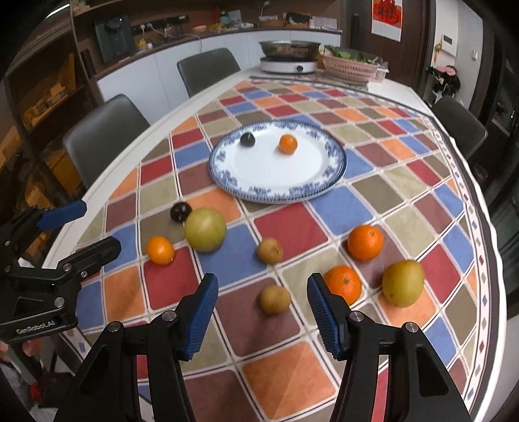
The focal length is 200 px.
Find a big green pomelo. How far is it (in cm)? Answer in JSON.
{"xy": [205, 230], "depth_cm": 20.1}
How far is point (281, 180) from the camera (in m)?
0.279
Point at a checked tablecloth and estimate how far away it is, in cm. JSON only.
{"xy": [282, 370], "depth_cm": 14.9}
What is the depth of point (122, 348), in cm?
5.2
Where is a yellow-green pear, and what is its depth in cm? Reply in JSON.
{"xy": [403, 282], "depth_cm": 14.6}
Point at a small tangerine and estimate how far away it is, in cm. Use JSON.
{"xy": [160, 250], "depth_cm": 20.4}
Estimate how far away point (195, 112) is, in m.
0.470
